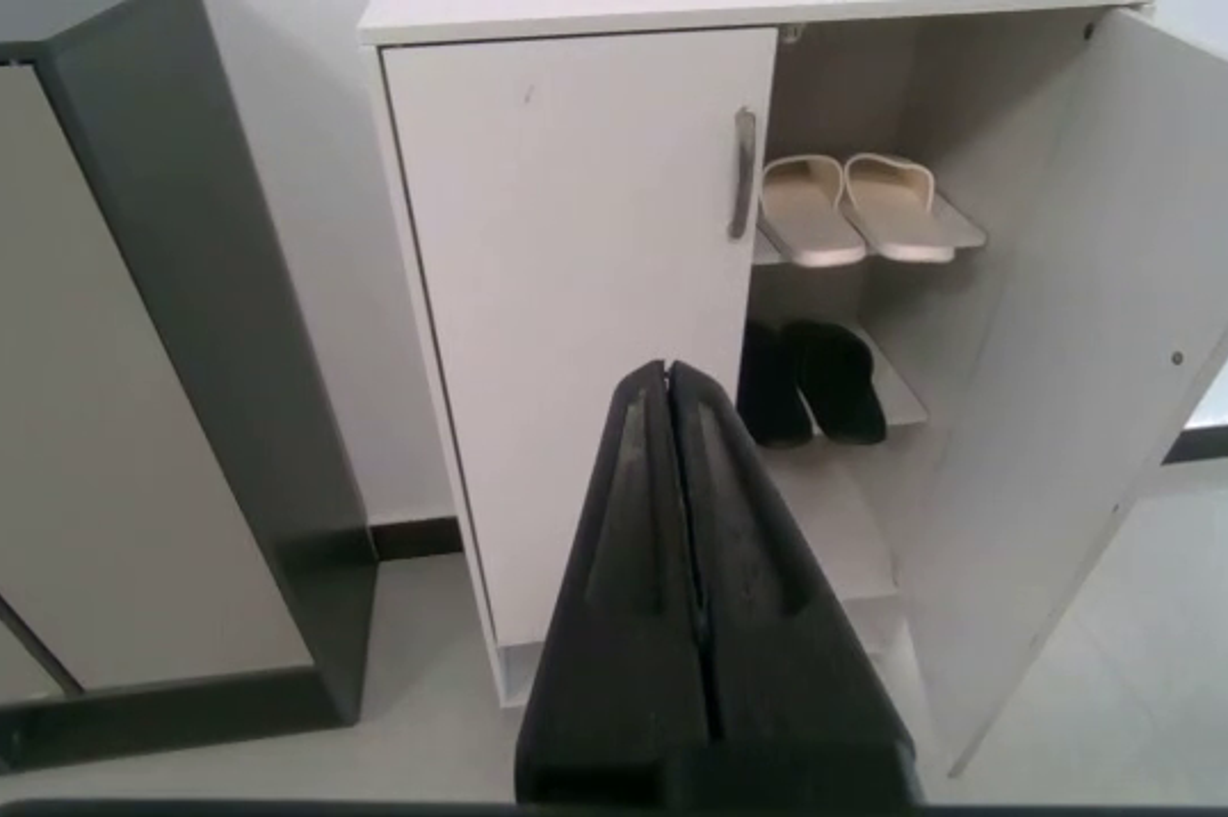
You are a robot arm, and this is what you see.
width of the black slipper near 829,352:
0.080 metres
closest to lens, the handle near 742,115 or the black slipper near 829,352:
the handle
